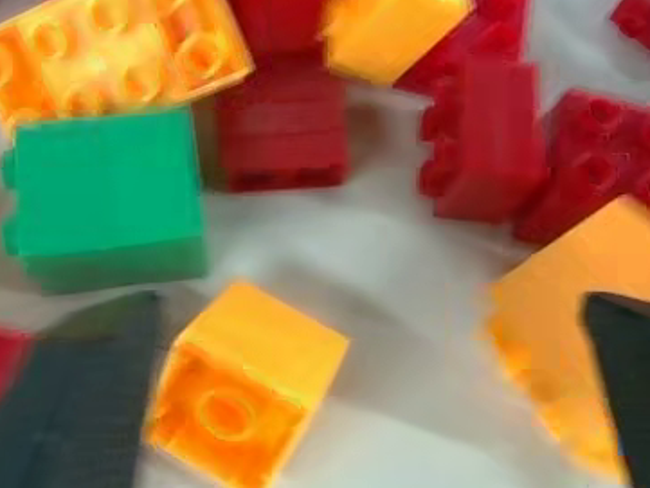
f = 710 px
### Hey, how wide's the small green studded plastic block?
0.037 metres

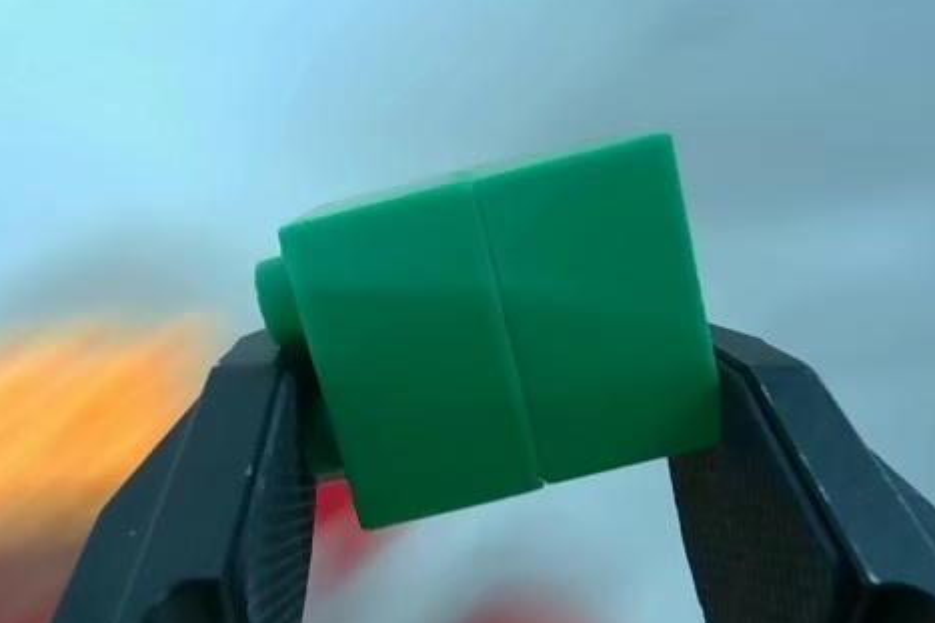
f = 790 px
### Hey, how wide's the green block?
0.039 metres

